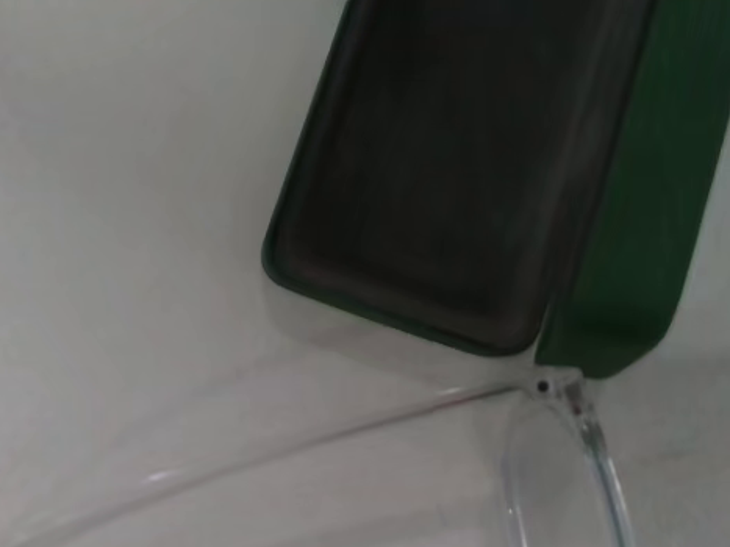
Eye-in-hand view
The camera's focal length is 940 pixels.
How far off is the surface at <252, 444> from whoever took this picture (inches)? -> around 9.0 in
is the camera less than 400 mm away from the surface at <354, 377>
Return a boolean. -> true
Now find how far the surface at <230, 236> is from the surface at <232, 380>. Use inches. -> around 1.4 in
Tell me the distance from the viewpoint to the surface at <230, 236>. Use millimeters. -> around 233 mm
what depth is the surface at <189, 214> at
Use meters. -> around 0.232 m
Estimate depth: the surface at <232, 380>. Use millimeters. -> around 229 mm
